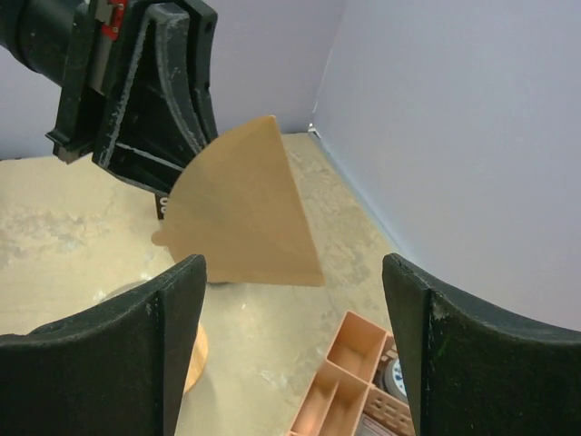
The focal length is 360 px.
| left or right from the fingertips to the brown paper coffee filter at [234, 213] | Left |
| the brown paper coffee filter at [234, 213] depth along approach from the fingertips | 5.6 centimetres |
